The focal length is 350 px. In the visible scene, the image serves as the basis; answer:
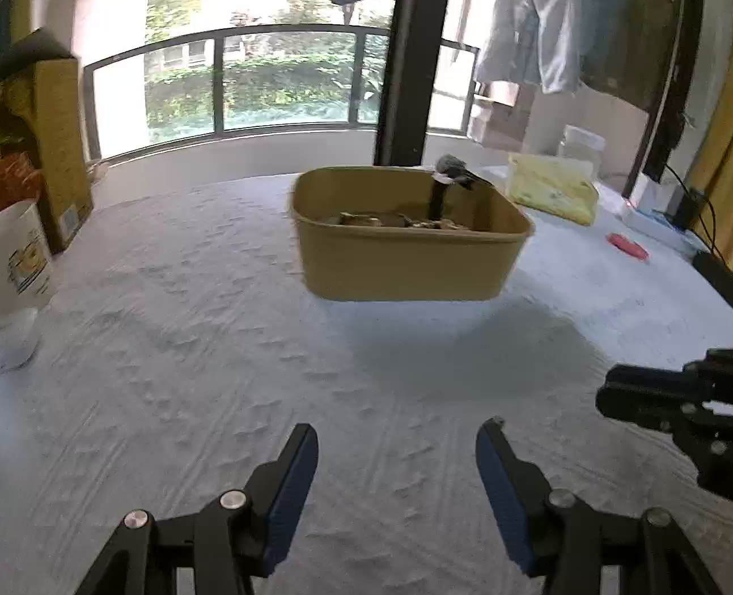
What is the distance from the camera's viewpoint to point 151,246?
272mm

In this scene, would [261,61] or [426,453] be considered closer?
[426,453]

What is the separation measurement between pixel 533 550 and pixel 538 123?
8.164ft

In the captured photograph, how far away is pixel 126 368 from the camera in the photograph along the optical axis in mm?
166

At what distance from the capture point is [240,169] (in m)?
1.724

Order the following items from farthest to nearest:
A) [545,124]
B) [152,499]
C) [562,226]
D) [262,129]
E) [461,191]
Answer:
[545,124], [262,129], [562,226], [461,191], [152,499]

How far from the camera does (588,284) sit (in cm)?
26.8

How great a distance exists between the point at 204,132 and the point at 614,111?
233.0 centimetres

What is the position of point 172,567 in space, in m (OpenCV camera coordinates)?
(-0.052, 0.065, 0.058)

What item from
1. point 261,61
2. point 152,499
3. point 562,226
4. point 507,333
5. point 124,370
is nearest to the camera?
point 152,499

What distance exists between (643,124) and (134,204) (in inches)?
83.05

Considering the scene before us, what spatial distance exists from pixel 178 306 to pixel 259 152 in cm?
174.9

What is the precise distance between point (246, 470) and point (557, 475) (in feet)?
0.475

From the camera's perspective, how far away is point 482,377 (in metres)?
0.181

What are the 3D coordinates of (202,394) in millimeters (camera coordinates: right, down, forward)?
(-85, 47, 160)

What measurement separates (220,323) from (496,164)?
2346 mm

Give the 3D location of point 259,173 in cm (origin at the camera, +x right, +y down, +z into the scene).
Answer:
(-58.7, -69.1, 177.2)

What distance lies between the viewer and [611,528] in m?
0.053

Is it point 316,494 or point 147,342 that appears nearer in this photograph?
point 316,494

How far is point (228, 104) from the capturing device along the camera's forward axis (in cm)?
158.9

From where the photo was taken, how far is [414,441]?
0.149 meters

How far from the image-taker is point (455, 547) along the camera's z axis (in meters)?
0.108

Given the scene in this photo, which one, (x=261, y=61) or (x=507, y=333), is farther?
(x=261, y=61)
